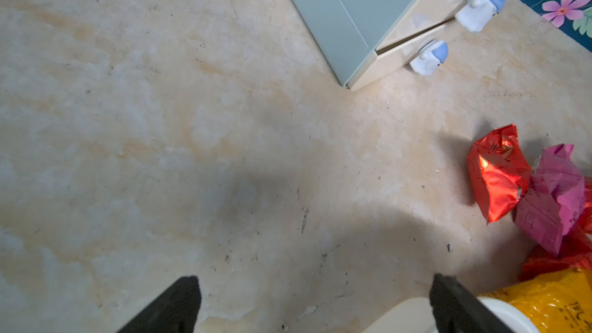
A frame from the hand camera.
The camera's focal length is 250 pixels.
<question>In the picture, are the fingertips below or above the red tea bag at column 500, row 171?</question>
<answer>Below.</answer>
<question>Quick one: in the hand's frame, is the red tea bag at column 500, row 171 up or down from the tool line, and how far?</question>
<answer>0.9 in down.</answer>
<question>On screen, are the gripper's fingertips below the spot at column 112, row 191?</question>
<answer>Yes.</answer>
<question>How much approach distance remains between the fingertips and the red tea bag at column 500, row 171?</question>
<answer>About 4.4 in.</answer>
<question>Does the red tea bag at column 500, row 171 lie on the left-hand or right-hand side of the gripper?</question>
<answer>right</answer>
